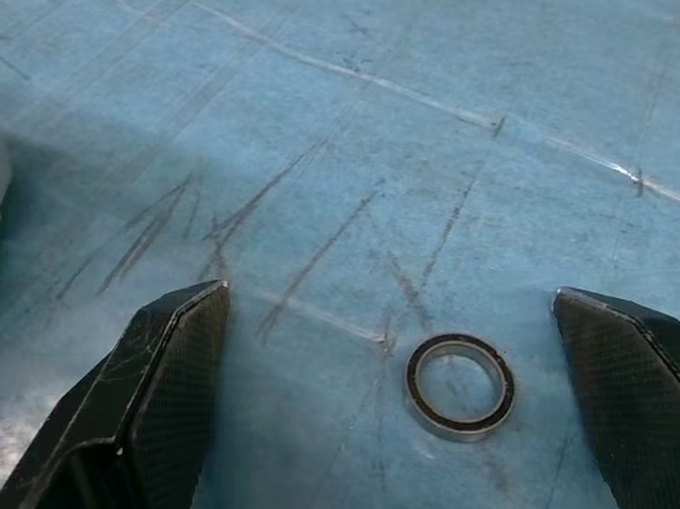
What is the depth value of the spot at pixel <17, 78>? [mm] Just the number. 158
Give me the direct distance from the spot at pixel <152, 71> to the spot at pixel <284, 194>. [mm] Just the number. 67
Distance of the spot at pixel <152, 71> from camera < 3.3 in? No
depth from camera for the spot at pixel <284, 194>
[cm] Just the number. 12.8
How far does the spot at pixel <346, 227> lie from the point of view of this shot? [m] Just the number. 0.122
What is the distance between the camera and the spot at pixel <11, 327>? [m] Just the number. 0.105
